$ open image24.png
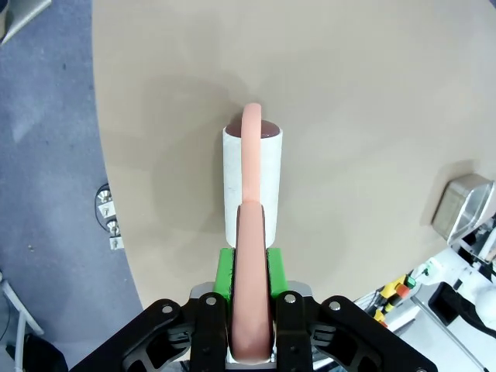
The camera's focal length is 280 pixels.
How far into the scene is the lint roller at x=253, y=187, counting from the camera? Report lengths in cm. ~17.6 cm
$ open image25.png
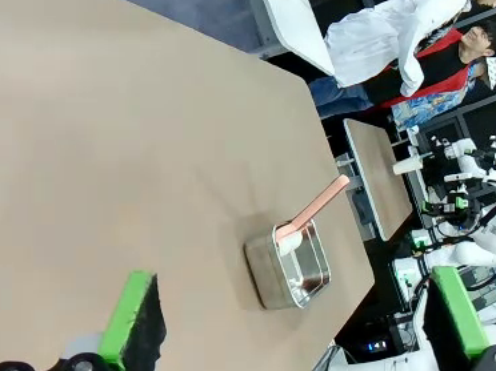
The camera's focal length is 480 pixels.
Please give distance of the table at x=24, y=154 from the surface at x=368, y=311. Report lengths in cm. ~193.6 cm
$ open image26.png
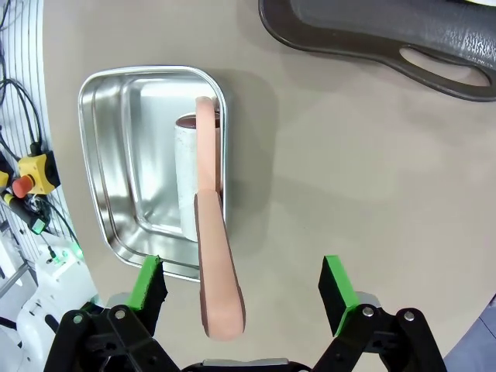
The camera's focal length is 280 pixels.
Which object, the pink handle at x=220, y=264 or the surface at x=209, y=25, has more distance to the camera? the surface at x=209, y=25
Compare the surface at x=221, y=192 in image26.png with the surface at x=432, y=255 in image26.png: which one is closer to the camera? the surface at x=221, y=192 in image26.png
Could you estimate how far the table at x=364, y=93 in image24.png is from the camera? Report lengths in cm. ~26.2 cm
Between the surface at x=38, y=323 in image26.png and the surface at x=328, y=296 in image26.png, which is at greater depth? the surface at x=38, y=323 in image26.png
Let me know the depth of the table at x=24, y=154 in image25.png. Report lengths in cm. ~39.5 cm
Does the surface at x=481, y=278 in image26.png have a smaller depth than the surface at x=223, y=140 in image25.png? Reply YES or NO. YES
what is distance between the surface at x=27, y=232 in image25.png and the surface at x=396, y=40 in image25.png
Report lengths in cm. ~174.7 cm
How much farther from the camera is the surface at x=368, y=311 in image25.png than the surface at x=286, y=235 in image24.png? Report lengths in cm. 177.1 cm
